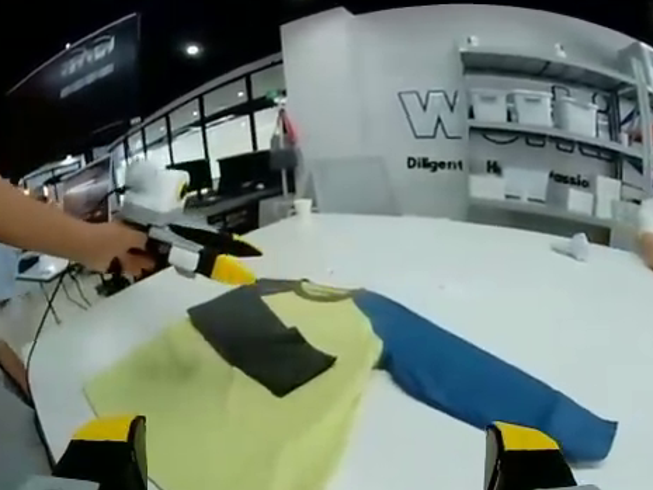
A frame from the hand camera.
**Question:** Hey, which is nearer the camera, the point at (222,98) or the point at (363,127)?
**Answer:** The point at (363,127).

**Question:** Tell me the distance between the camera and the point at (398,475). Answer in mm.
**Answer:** 185 millimeters.

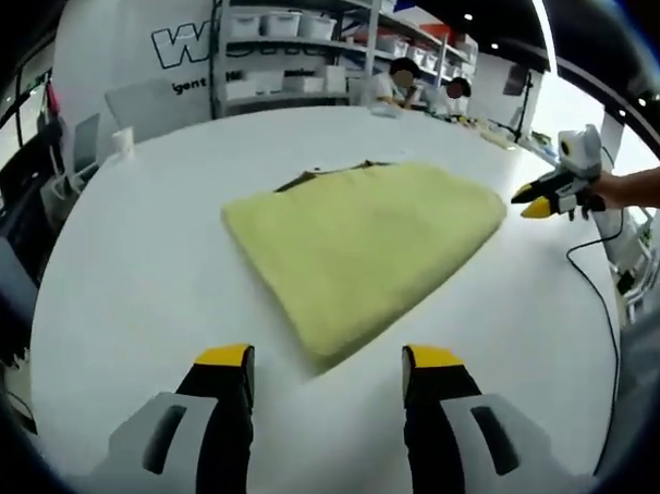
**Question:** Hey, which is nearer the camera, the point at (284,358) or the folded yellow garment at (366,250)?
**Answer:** The point at (284,358).

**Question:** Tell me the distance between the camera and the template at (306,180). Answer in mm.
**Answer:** 306 millimeters.

